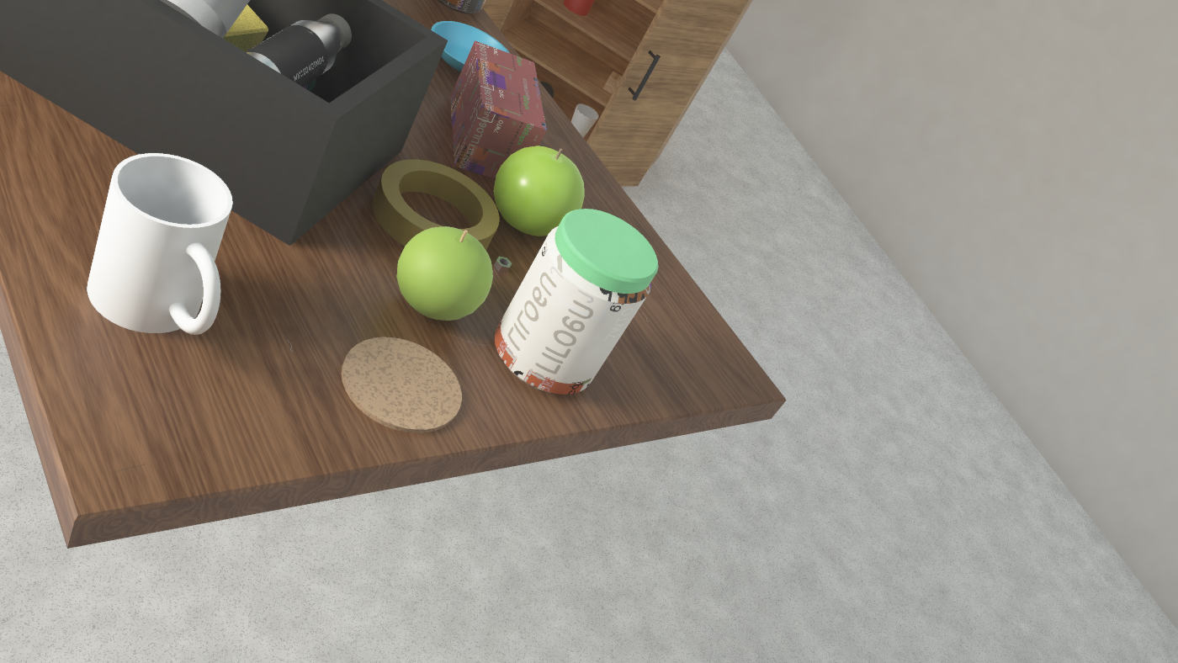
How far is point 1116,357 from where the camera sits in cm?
275.8

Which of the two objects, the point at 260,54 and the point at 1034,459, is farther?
the point at 1034,459

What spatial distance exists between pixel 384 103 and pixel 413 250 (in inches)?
5.07

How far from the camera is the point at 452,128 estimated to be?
105.7 cm

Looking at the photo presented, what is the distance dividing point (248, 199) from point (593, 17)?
7.346 feet

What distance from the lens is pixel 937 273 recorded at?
3229mm

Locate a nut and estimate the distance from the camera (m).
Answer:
(502,264), 0.920 m

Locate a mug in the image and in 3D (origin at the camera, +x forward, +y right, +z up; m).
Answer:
(156,252), at (0.658, -0.264, 0.048)

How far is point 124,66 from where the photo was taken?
2.577 ft

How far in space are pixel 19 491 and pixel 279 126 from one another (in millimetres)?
1015

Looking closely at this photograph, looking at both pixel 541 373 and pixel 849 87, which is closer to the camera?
pixel 541 373

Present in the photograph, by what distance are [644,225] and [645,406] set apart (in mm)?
272

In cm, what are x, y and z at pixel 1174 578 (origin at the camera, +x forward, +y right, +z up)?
(260.8, 141.9, -59.9)

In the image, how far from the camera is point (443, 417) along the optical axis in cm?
76.1

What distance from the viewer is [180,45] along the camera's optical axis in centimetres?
76.2

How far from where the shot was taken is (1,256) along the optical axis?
692 mm

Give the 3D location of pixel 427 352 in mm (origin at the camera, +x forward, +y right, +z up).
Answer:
(802, -121, -15)

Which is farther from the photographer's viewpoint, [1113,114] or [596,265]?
[1113,114]

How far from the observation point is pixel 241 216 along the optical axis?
32.44 inches
